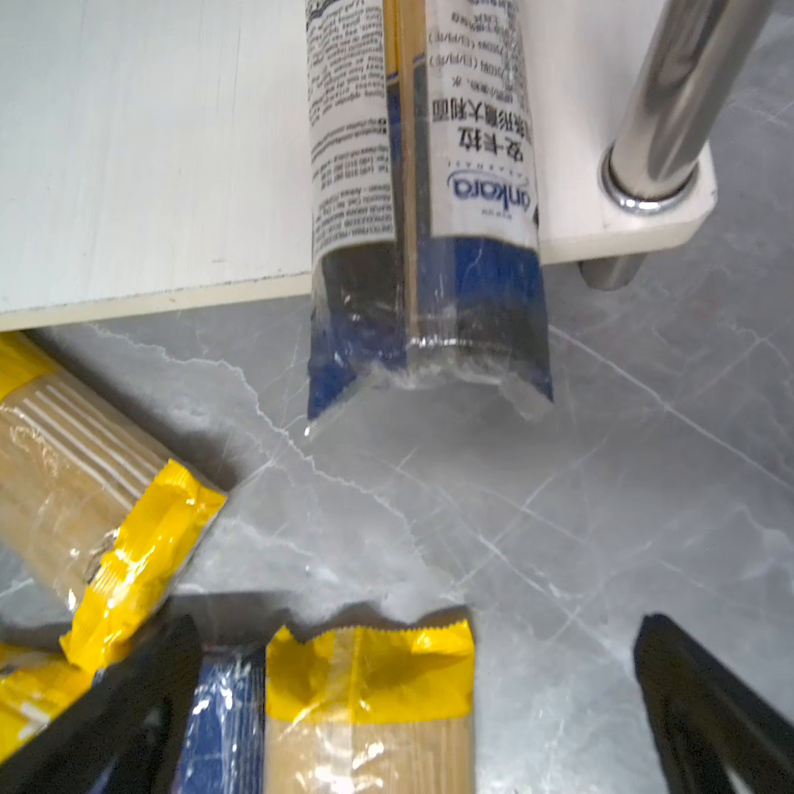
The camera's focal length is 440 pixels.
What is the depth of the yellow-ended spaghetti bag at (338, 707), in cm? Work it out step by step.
Real span: about 8.1 cm
Edge pixels: (266, 707), (472, 707)
Span in pixels = 472 - 266 = 206 px
Distance = focal length * real span / span in pixels = 440 * 8.1 / 206 = 17.3 cm
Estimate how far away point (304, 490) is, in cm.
21.9
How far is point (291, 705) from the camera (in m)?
0.174
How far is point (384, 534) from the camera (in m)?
0.207
